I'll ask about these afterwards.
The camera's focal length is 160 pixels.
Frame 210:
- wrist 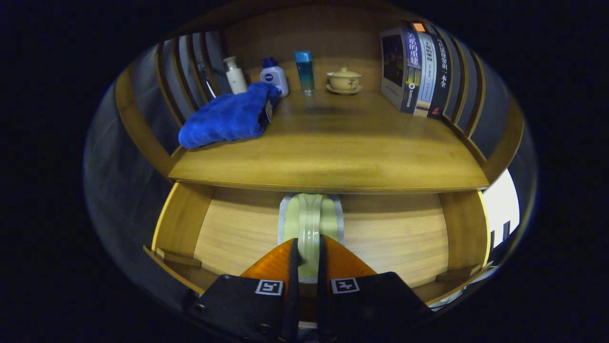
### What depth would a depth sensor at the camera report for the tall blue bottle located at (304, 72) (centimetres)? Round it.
Approx. 28cm.

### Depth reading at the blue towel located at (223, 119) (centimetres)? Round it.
Approx. 19cm.

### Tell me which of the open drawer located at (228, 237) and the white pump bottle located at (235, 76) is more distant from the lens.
The white pump bottle.

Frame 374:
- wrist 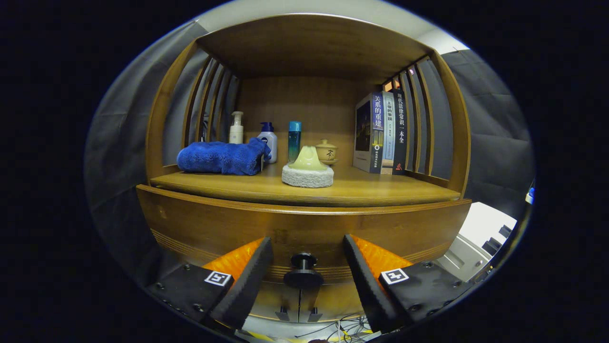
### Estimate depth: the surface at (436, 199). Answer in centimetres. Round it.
Approx. 18cm.

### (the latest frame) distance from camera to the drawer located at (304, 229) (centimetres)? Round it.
Approx. 14cm.

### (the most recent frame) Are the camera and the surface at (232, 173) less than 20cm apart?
No.

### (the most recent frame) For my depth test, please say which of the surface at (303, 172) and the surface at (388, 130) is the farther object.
The surface at (388, 130).

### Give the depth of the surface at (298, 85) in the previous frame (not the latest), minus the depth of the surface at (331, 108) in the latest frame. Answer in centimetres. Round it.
-12cm.

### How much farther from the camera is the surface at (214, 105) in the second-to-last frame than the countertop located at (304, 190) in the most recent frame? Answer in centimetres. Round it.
3cm.

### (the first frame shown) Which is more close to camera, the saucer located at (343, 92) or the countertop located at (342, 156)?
The countertop.

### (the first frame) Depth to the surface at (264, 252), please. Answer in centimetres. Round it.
Approx. 23cm.

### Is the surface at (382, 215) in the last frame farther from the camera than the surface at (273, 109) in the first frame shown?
No.

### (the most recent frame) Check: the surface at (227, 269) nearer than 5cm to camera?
No.

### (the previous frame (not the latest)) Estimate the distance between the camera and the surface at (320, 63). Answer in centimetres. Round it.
Approx. 30cm.

